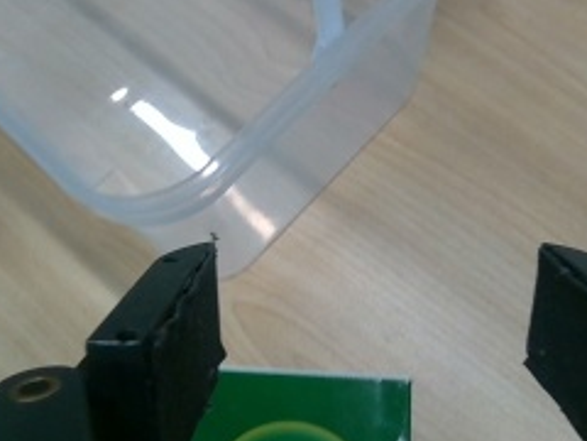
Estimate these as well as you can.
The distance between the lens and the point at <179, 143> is 29.3 centimeters.
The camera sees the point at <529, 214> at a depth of 25.9 centimeters.
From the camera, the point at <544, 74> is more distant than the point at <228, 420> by 12.6 centimeters.
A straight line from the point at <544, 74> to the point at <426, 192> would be 9.9 centimeters long.
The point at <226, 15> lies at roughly 32.3 centimeters from the camera.
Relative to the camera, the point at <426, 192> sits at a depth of 26.8 centimeters.
